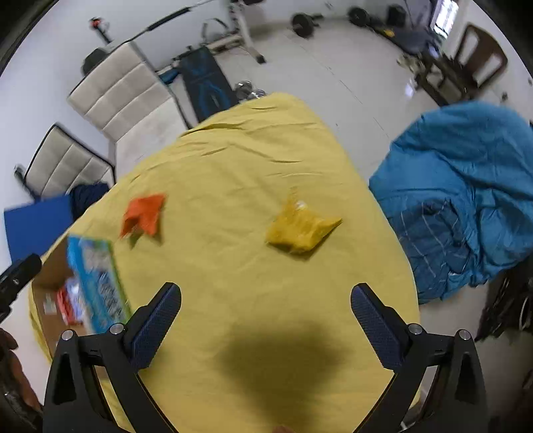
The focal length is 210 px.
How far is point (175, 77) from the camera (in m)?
1.433
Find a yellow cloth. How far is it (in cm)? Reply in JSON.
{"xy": [240, 166], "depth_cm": 31.1}
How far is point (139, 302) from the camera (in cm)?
30.9
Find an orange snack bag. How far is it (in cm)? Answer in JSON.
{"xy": [143, 215], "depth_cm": 29.4}
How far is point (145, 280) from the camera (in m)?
0.314
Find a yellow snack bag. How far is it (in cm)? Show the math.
Location: (301, 229)
Opposite edges: (277, 214), (321, 242)
Size in pixels = sqrt((321 - 277)**2 + (242 - 214)**2) = 52 px
Real size ~ 6.7 cm
Depth = focal length * real size / size in pixels = 210 * 6.7 / 52 = 27.1 cm
